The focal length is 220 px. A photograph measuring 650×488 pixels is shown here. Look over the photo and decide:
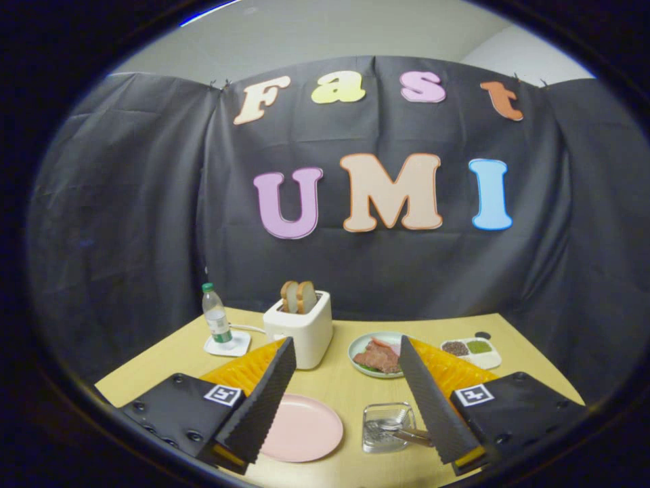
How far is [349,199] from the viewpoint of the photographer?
74.0 centimetres

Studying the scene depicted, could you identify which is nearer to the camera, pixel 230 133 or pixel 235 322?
pixel 235 322

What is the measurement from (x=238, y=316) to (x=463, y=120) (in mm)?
1185

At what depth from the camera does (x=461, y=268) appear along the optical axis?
0.65 m

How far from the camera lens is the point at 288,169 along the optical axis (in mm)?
793

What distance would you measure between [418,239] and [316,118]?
652 mm

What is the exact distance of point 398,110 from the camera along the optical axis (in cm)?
64.4

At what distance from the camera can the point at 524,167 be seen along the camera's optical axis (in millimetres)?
515

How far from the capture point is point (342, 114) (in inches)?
27.80

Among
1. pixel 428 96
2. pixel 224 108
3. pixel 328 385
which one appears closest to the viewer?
pixel 328 385

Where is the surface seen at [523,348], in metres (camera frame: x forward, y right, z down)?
(0.358, 0.540, 0.336)

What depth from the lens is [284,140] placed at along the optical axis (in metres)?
0.79

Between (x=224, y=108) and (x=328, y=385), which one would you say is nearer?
(x=328, y=385)

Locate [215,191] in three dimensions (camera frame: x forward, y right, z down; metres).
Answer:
(0.904, -0.506, -0.275)

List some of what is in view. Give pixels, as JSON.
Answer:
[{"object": "round pink plate", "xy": [301, 428]}, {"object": "wire cutlery holder", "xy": [386, 426]}]

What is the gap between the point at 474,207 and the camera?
0.61 m

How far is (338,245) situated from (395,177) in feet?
1.09

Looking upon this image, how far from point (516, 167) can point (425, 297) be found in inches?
26.12
